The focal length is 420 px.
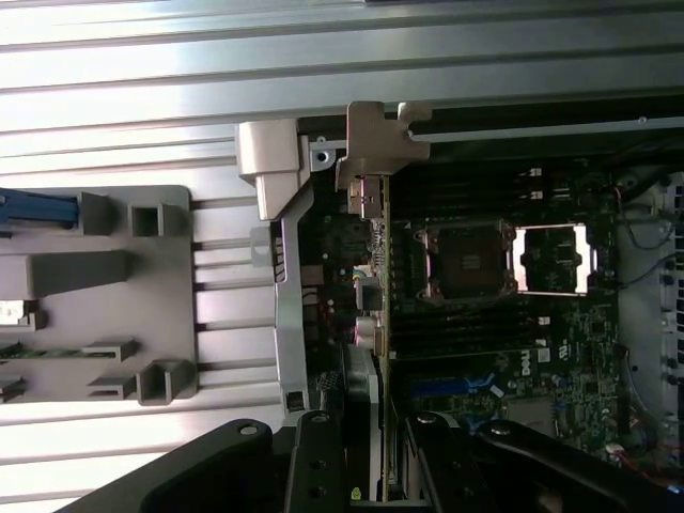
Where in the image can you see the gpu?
[374, 321]

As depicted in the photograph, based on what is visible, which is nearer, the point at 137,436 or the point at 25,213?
the point at 25,213

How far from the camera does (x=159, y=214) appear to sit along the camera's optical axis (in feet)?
1.188

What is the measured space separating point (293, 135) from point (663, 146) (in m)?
0.293

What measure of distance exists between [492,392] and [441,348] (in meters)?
0.070

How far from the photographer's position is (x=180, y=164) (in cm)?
40.3

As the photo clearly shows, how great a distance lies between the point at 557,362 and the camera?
403 millimetres

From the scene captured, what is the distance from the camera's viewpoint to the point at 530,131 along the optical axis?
24.2 cm

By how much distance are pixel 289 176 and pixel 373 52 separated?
228mm

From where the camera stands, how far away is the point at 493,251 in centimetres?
39.2

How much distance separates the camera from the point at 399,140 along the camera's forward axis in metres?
0.131

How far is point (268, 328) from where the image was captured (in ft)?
1.353

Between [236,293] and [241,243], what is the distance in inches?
1.94

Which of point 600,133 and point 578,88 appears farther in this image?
point 578,88

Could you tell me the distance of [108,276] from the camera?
36.9 cm

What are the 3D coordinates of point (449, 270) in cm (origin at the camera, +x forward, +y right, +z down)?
(39.3, 10.1, 0.8)

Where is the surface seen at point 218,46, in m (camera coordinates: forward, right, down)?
(0.398, -0.116, -0.205)

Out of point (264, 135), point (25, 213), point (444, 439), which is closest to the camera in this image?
point (444, 439)
